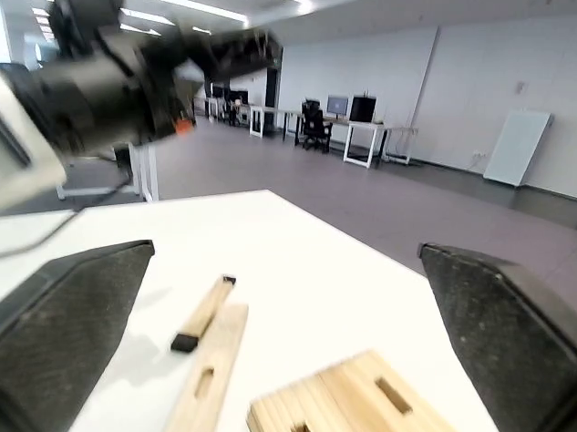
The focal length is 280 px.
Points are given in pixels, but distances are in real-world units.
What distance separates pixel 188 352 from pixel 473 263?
0.292 m

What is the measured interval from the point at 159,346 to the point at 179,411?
8.6 centimetres

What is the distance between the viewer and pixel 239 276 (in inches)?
16.39

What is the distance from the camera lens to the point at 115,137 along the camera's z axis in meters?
0.185

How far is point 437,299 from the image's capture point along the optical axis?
0.086 m

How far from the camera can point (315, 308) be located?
36.7 cm

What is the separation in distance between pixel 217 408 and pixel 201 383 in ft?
0.119

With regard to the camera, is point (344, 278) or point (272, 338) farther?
point (344, 278)

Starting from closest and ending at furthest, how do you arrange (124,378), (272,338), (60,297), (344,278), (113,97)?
(60,297) → (113,97) → (124,378) → (272,338) → (344,278)

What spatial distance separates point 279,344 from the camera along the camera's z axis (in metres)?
0.302

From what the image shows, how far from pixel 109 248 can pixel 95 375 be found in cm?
3.3

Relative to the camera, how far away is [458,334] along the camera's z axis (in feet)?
0.244

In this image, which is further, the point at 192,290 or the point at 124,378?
the point at 192,290

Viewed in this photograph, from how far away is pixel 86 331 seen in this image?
6.3cm

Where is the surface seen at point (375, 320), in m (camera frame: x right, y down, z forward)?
(0.114, 0.137, 0.357)

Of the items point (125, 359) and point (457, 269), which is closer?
point (457, 269)

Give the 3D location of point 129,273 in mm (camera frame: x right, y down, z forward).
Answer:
(-48, 18, 83)

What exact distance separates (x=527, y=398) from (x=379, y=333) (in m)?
0.312

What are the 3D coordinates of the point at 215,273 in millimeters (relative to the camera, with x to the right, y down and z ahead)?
(-111, 89, 417)

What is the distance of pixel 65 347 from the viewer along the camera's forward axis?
0.056 metres

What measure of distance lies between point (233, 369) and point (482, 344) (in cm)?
25.4

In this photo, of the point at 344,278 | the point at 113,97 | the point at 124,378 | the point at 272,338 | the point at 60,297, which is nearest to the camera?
the point at 60,297

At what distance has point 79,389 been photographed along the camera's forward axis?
59 mm
